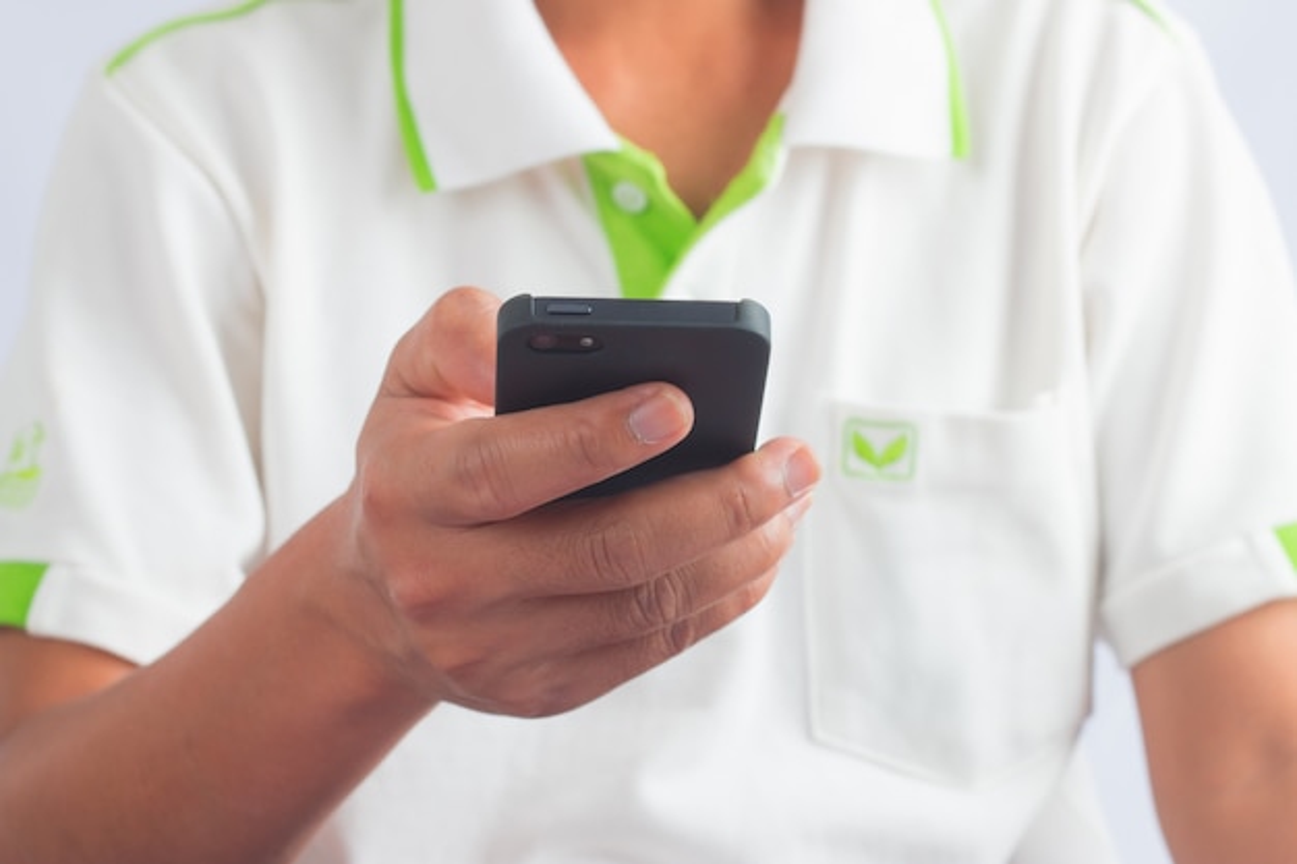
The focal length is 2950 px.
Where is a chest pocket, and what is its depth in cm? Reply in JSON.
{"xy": [947, 589], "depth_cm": 88.5}
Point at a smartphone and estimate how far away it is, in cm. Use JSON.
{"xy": [639, 357], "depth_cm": 67.6}
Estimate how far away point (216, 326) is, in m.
0.895
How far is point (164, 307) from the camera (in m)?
0.884
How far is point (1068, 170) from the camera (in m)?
0.892
